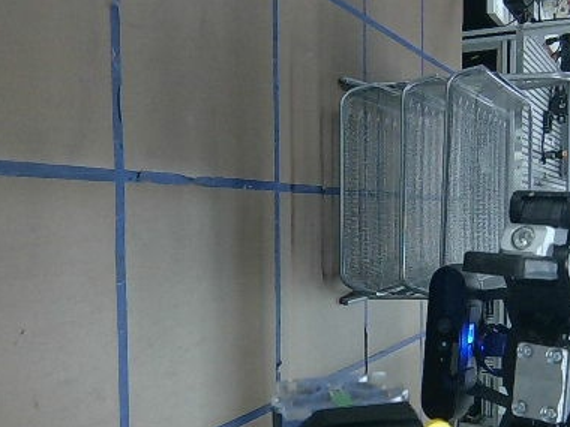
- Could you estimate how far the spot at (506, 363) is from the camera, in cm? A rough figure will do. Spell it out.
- Twenty-nine centimetres
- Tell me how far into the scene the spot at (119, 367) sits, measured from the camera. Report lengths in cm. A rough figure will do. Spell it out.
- Fifty-five centimetres
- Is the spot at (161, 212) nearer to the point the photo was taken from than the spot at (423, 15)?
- Yes
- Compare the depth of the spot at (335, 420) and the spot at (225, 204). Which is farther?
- The spot at (225, 204)
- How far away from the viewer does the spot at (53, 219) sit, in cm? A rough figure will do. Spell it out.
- Fifty centimetres
